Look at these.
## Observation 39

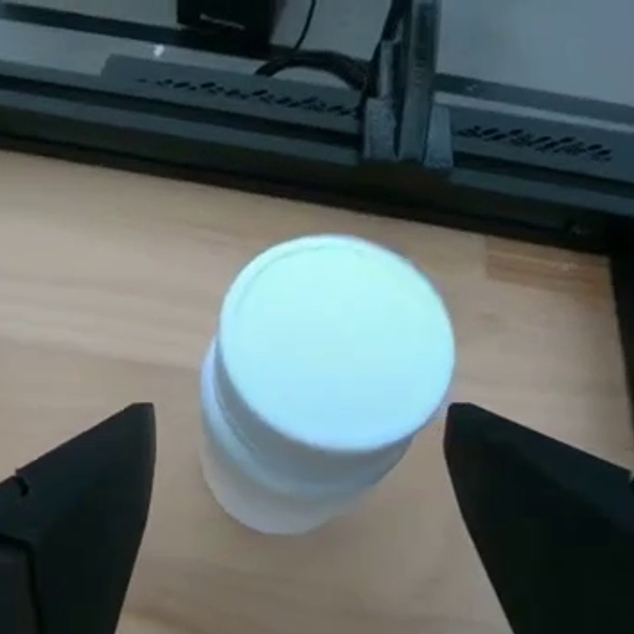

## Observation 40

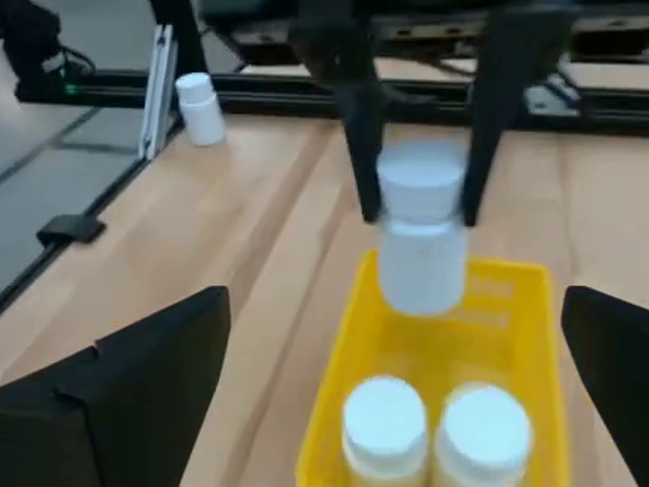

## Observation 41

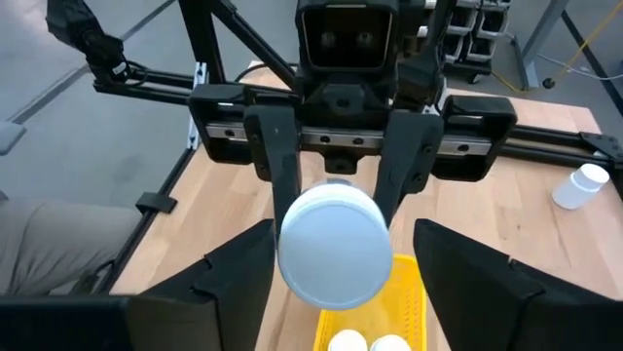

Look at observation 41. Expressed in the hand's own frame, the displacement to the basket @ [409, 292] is 11 cm right, 22 cm down and 23 cm forward.
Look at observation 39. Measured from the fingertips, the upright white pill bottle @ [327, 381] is 3 cm away.
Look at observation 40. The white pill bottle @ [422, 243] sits 8 cm from the gripper's fingertips.
